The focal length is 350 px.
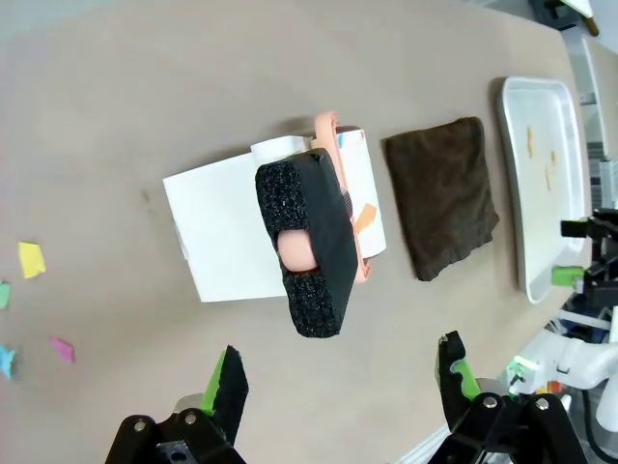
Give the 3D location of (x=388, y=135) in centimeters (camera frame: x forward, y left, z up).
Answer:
(34.3, -8.2, 10.4)

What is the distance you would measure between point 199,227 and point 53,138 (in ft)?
0.444

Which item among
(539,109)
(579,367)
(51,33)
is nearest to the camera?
(51,33)

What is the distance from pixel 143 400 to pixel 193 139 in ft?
0.725

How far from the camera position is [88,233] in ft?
0.741

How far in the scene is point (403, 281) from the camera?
1.215ft

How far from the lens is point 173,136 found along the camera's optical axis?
249 mm

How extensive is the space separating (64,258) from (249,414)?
0.705ft

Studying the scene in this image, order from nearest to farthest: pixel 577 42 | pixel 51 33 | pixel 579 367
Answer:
pixel 51 33
pixel 579 367
pixel 577 42

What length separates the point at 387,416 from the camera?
38.7 cm

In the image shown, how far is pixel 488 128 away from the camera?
0.423 meters

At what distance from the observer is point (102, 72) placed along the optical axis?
216 millimetres

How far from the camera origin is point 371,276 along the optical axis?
34.9 cm

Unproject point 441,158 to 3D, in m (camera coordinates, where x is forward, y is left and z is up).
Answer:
(0.368, -0.149, 0.089)

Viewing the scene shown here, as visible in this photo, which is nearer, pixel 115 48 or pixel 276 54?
pixel 115 48

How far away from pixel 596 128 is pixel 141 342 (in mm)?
3084

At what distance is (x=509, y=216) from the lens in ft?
1.522

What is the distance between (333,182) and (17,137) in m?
0.236

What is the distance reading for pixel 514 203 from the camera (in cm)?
45.4

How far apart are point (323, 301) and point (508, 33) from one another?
1.891 feet

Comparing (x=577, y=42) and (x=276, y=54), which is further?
(x=577, y=42)

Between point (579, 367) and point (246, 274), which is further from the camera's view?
point (579, 367)

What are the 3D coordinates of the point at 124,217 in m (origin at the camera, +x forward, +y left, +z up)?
(0.238, 0.139, 0.015)
